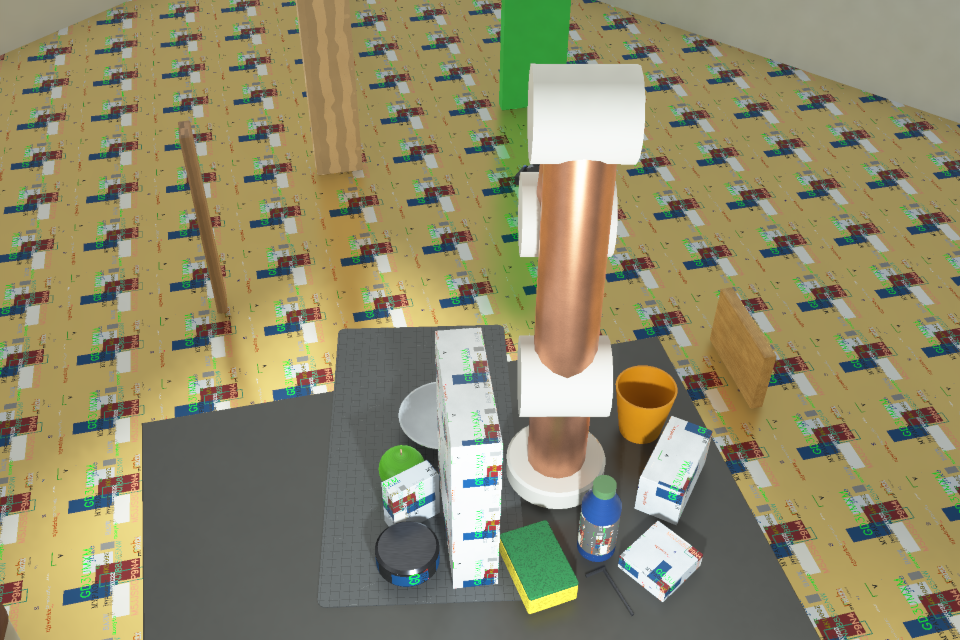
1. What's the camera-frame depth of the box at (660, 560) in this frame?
The scene depth at the box at (660, 560) is 1.36 m.
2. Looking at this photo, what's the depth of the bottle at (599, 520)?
As far as I can tell, the bottle at (599, 520) is 1.32 m from the camera.
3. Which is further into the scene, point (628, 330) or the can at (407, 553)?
Of point (628, 330) and the can at (407, 553), the more remote from the camera is point (628, 330).
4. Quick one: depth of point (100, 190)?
Point (100, 190) is at a depth of 3.61 m.
